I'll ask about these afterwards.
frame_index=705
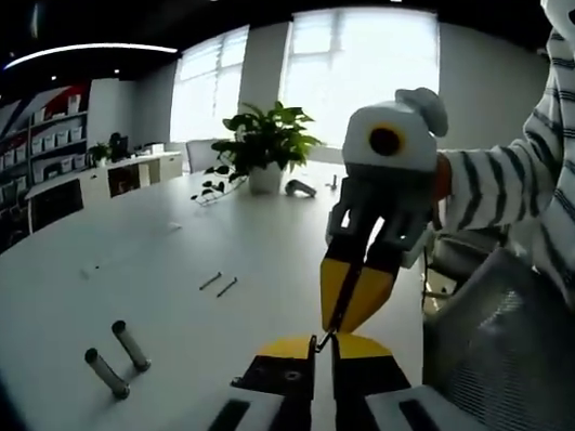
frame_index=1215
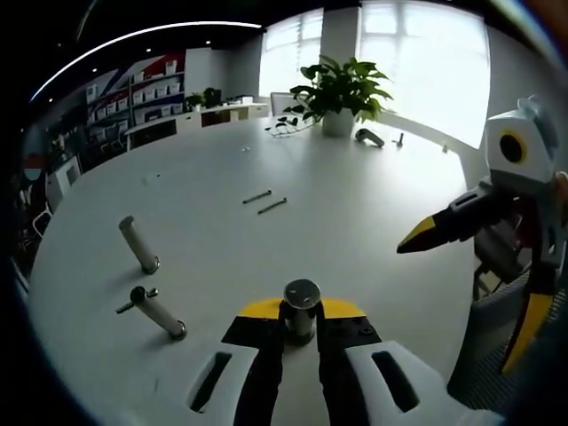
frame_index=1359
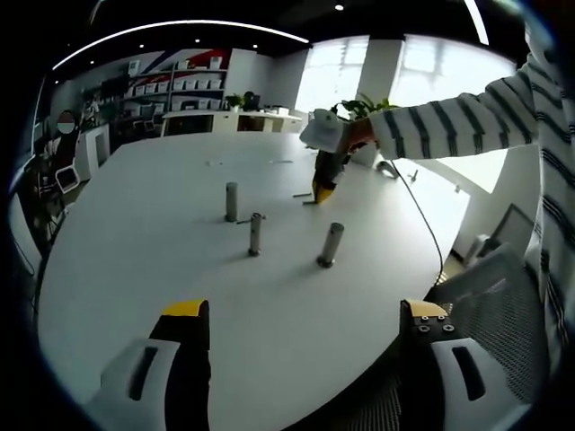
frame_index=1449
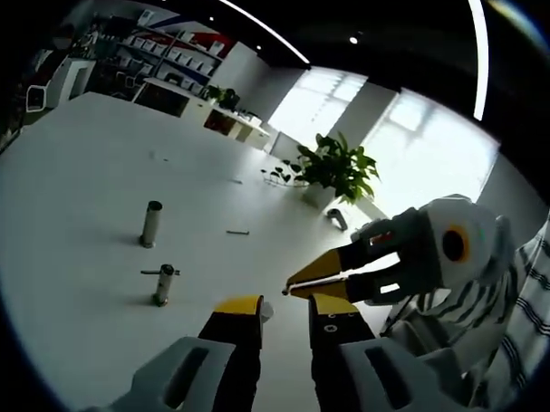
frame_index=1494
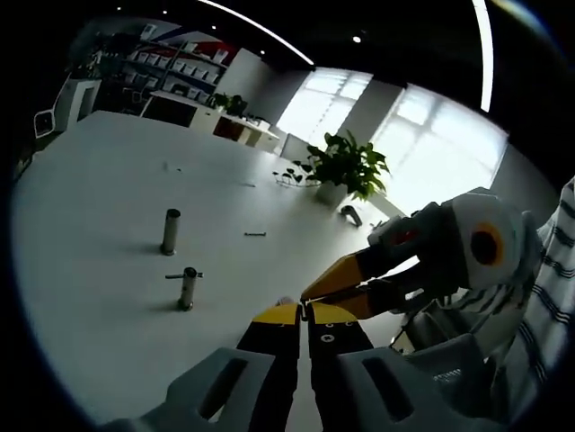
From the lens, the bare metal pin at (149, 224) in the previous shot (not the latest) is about 8.0in away.
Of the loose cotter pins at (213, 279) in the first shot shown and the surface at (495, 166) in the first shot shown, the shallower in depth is the surface at (495, 166) in the first shot shown.
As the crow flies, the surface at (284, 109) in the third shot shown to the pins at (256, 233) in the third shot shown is 158.1in.
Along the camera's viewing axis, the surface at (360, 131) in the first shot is 6.1in out.
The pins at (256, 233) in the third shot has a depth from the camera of 9.5in.
